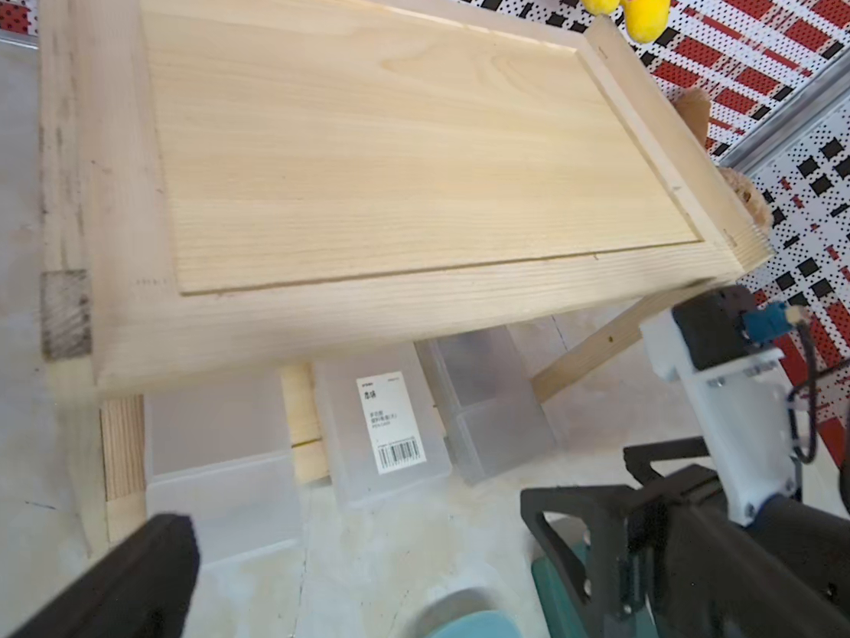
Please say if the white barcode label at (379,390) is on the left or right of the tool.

left

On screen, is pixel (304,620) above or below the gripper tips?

below

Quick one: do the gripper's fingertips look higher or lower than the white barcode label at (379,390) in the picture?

lower

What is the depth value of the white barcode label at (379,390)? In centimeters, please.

about 33.1 centimetres

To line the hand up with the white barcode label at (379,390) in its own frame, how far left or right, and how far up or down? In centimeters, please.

left 3.2 centimetres; down 13.9 centimetres

